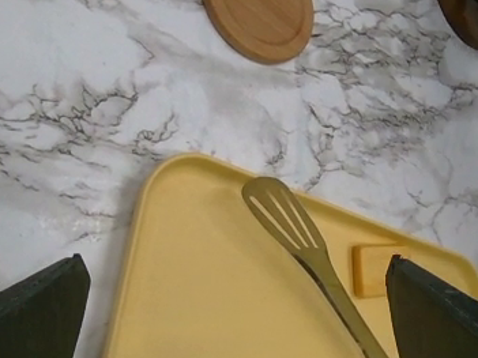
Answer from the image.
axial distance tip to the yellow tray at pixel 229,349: 5 centimeters.
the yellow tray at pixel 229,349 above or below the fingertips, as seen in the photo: Below.
